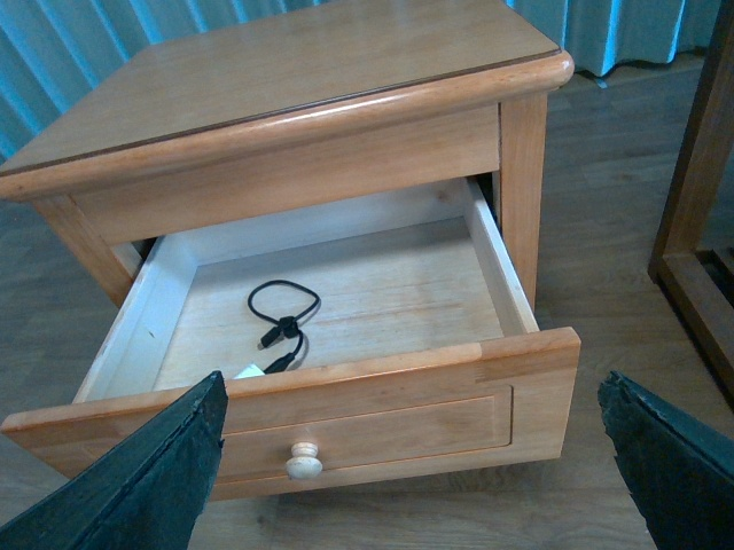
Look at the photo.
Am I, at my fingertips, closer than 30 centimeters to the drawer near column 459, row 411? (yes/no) Yes.
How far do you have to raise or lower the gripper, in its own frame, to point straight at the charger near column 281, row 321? Down 191 millimeters.
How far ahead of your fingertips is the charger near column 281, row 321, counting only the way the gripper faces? 294 millimeters.
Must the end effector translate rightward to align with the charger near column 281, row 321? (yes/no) No.
